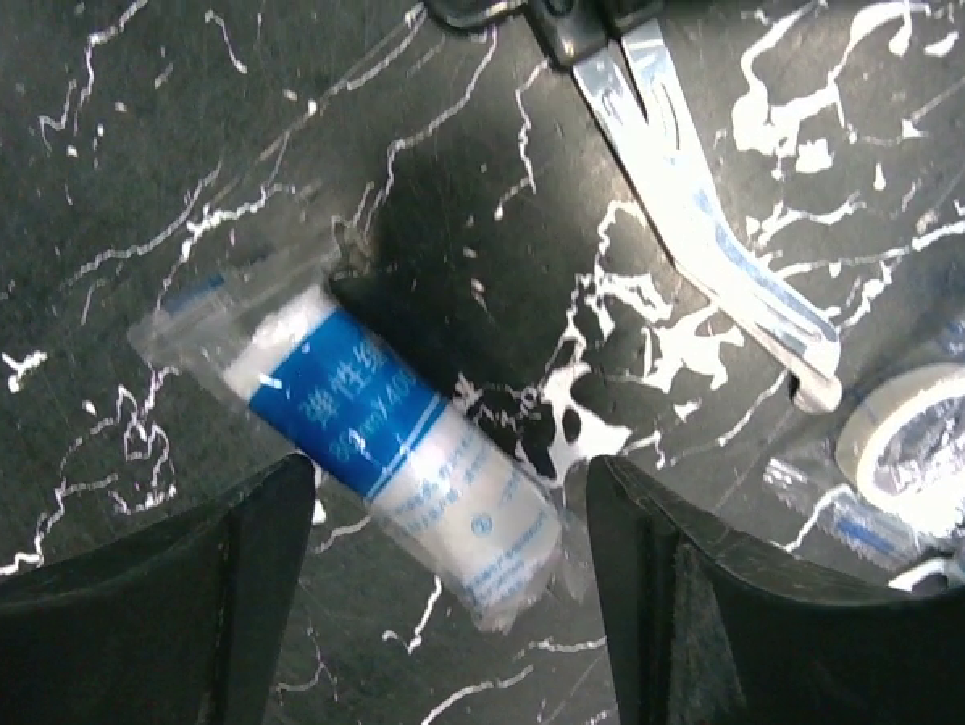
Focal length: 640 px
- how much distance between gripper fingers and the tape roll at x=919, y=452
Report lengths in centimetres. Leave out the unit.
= 11.0
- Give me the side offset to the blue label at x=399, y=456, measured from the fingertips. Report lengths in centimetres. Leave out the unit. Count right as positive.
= -1.0
